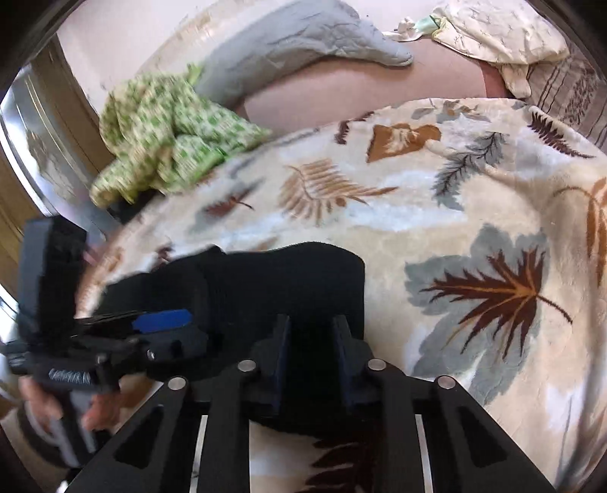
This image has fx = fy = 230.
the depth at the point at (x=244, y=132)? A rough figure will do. Roughly 47 cm.
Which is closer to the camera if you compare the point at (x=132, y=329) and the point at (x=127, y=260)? The point at (x=132, y=329).
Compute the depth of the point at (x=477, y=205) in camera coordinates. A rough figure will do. Roughly 18 cm.
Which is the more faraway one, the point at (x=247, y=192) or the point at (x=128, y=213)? The point at (x=128, y=213).
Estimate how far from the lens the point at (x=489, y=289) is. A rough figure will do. Roughly 13 cm.
